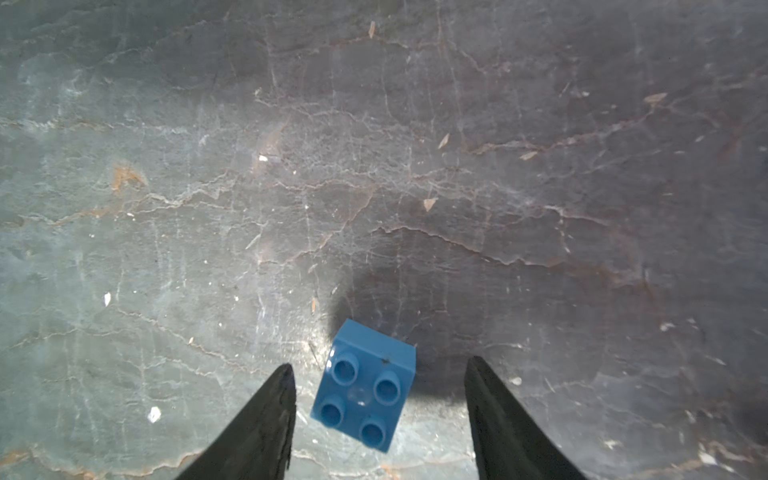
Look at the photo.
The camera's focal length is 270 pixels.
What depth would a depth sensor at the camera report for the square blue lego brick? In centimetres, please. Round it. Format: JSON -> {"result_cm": 9}
